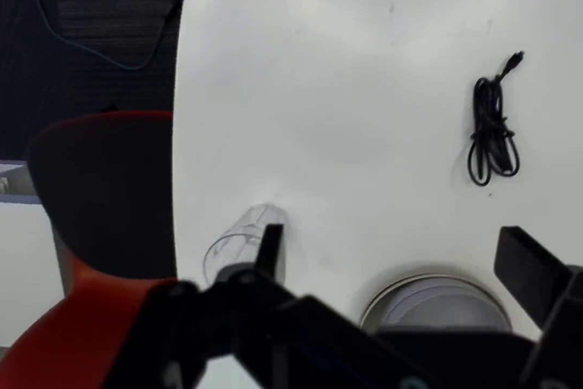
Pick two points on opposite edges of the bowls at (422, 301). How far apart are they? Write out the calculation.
Actual span ≈ 18.2 cm
Edges: (370, 301), (499, 303)
Span in pixels = √((499 - 370)² + (303 - 301)²) = 129 px
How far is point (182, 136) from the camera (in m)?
0.569
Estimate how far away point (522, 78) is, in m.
0.513
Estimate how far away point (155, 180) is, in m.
0.907
